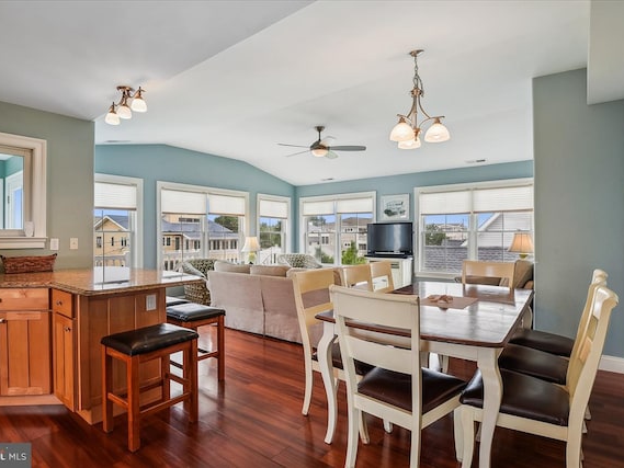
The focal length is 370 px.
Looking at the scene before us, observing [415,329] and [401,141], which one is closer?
[415,329]

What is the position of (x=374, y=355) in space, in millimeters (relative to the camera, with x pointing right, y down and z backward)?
(303, 590, -1787)

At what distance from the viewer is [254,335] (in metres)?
4.53

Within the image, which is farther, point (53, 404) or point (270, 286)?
point (270, 286)

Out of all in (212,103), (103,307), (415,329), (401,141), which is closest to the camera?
(415,329)

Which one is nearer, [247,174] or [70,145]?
[70,145]

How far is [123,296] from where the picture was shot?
260cm

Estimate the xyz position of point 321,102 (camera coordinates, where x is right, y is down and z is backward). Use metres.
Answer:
(0.12, -1.60, -4.45)

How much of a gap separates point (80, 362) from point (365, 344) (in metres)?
1.92

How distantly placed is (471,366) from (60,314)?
11.3ft

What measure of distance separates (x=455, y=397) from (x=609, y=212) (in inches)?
107

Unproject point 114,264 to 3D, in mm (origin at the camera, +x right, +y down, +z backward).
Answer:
(-3118, 483, -5746)

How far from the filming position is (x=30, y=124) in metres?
3.30

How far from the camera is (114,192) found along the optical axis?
5765mm

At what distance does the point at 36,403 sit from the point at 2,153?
2.14 m

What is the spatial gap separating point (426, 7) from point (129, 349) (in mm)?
2786

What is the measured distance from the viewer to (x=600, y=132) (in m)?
3.45

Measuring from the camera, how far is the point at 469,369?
134 inches

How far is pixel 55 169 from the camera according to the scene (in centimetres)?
344

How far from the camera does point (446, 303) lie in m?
2.46

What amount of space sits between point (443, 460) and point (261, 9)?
2.67 m

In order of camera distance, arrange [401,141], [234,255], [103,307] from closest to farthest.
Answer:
[103,307] < [401,141] < [234,255]

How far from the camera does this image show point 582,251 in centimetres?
353
